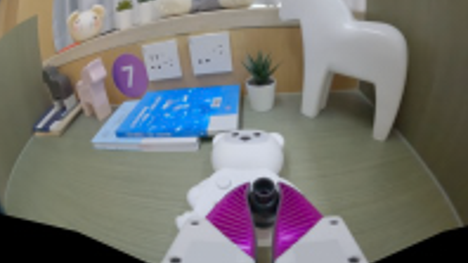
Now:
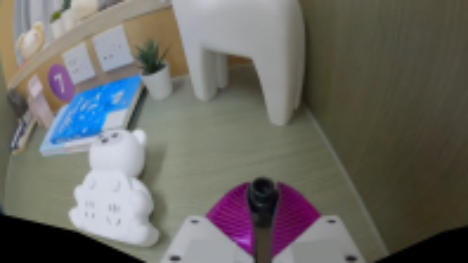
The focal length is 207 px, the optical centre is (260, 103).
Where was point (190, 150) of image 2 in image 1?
[312, 157]
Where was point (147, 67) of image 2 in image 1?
[257, 79]
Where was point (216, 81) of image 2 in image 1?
[321, 102]
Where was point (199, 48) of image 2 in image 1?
[325, 70]
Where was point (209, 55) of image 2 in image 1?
[327, 77]
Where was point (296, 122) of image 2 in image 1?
[391, 139]
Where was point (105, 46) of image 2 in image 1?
[202, 48]
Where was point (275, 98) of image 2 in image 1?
[385, 117]
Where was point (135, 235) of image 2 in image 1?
hidden
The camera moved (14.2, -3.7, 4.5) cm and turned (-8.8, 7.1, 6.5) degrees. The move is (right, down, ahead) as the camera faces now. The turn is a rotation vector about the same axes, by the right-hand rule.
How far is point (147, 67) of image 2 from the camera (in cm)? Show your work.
Same point in image 1: (257, 79)
Lens distortion: too large to triangulate
Estimated depth ≈ 33.8 cm
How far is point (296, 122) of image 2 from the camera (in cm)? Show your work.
Same point in image 1: (391, 139)
Lens distortion: too large to triangulate
Estimated depth ≈ 29.6 cm
